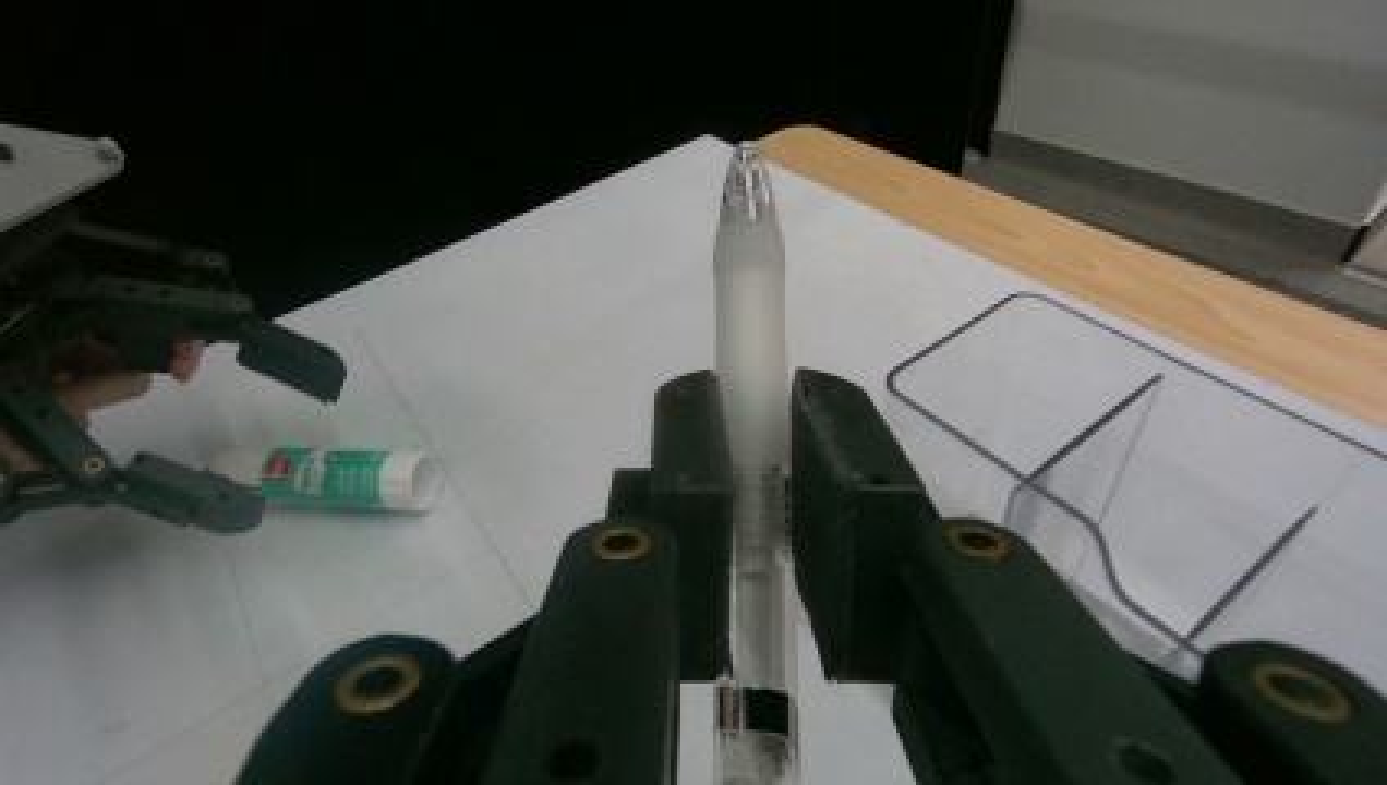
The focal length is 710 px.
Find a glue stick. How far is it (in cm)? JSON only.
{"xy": [302, 475], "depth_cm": 29.9}
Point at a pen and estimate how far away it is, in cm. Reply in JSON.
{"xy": [757, 737], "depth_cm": 8.2}
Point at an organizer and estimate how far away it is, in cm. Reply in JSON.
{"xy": [1195, 502], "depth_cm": 19.4}
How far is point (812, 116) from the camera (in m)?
1.28
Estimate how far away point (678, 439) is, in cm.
8.6
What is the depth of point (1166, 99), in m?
1.41
